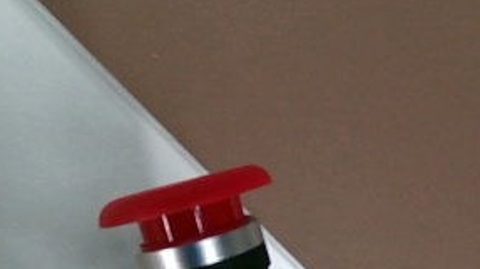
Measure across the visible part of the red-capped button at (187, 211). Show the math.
Physical span ≈ 1.3 cm
Endpoints: (180, 183), (195, 240)
Span in the image = √((195 − 180)² + (240 − 183)²) = 59 px
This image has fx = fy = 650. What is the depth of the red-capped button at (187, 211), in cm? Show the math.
Distance from the camera = focal length × physical span / span in the image = 650 × 1.3 / 59 = 14.3 cm
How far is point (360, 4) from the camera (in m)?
0.46
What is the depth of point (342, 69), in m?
0.45
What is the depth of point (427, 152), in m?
0.46
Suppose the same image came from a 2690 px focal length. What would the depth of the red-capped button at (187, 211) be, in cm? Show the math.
Distance from the camera = focal length × physical span / span in the image = 2690 × 1.3 / 59 = 59.3 cm
